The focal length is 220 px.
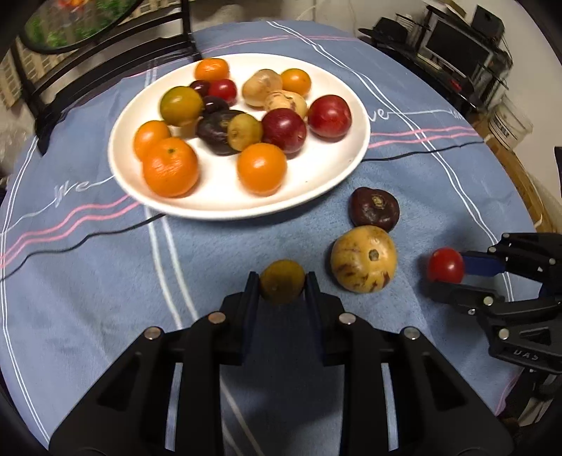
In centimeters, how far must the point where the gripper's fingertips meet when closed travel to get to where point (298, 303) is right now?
2.2

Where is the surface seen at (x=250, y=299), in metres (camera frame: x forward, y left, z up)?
(0.095, 0.014, -0.036)

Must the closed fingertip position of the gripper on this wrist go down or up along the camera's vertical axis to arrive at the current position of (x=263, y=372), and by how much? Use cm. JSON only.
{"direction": "down", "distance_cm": 6.0}

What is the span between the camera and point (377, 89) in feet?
0.83

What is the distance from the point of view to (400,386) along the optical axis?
50mm

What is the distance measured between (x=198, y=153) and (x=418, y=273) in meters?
0.21

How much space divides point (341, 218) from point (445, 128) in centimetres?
25.9

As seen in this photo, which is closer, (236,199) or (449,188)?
(236,199)

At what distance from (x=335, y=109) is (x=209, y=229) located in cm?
14.2

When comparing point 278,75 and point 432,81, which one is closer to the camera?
point 278,75

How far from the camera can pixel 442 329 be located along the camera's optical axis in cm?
12.3

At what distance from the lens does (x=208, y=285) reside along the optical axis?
0.441ft

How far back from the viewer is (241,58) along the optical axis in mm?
227

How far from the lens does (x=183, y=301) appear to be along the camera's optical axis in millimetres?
127

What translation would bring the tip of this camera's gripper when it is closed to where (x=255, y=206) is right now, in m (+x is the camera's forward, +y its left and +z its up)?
(0.005, 0.016, 0.045)

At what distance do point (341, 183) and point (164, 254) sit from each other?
151mm

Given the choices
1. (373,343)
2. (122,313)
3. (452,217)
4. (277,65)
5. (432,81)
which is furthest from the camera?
(432,81)

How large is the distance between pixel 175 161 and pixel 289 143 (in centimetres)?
8.5

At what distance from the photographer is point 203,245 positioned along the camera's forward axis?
0.15 meters

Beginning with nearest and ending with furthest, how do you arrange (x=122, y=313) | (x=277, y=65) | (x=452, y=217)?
(x=122, y=313), (x=452, y=217), (x=277, y=65)

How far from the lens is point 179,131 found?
0.18m

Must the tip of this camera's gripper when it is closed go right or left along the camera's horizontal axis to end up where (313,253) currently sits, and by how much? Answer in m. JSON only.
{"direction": "right", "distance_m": 0.023}

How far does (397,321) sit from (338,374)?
5.7 cm

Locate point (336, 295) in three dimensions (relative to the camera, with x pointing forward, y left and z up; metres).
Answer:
(0.138, -0.038, -0.050)

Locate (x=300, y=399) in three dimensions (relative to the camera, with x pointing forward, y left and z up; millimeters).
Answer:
(103, -13, -113)

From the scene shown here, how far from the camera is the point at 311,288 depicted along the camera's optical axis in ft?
0.34
